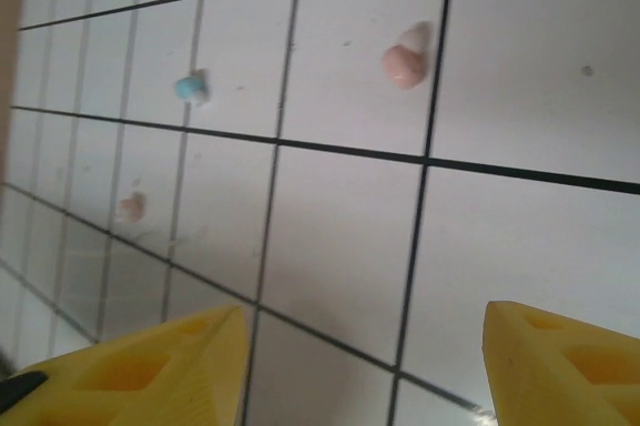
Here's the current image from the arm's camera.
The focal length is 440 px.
sideways alignment to the small light blue earbud located at x=192, y=90:
left: 4.5 in
the small pink plastic earbud located at x=406, y=62 distance along gripper axis:
5.1 in
left/right shift for the small pink plastic earbud located at x=406, y=62:
right: 0.8 in
